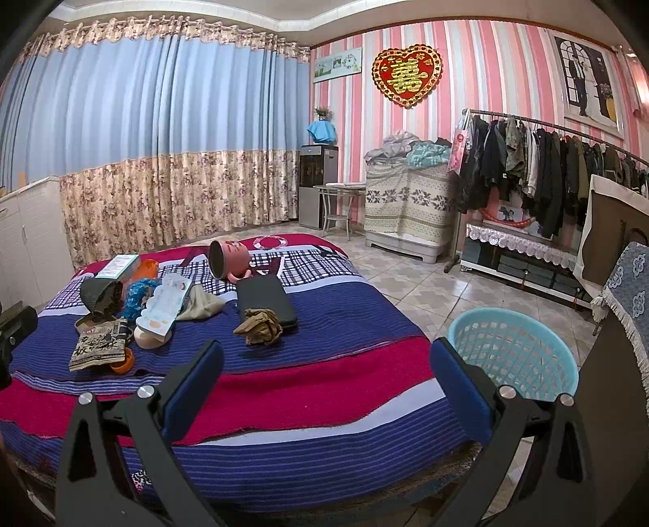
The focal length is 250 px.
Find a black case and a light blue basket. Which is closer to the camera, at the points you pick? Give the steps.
Black case: at (262, 291), depth ~ 40.4 cm
Light blue basket: at (521, 354), depth ~ 35.6 cm
Depths: 35.6 < 40.4
Closer: light blue basket
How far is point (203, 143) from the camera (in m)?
2.140
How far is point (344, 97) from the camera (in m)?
2.555
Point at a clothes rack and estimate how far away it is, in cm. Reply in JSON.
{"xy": [478, 112], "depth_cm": 148.4}
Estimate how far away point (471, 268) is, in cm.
187.6
